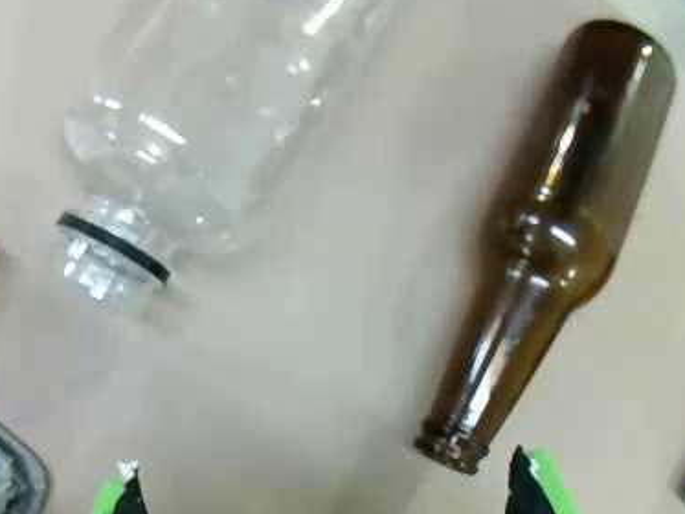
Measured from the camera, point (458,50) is 29.3 cm away.
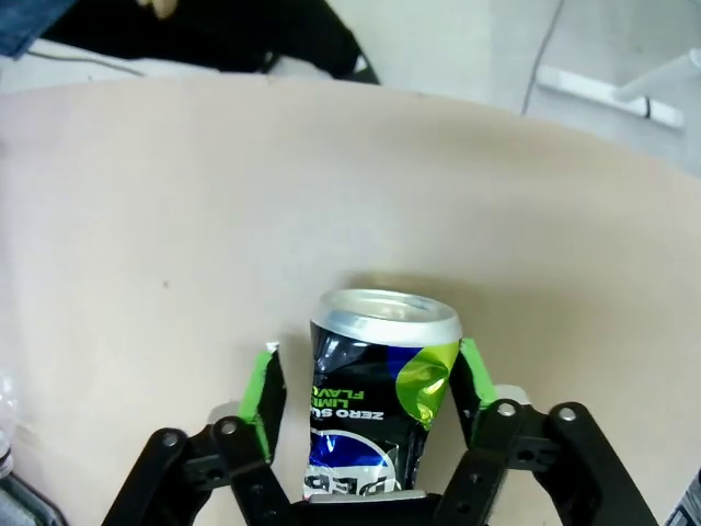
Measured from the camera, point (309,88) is 15.0 cm away.
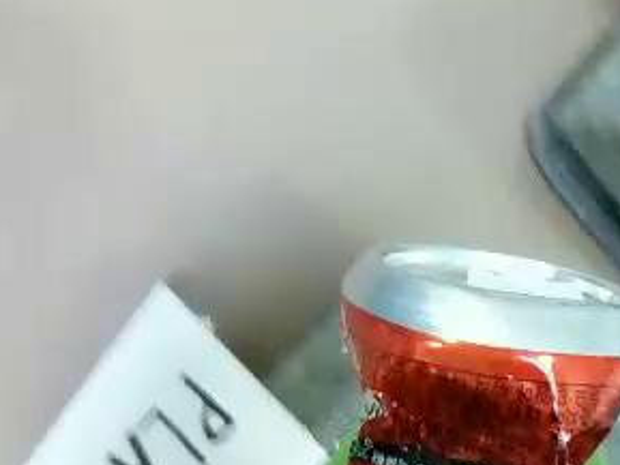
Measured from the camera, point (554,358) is 10.2 cm away.
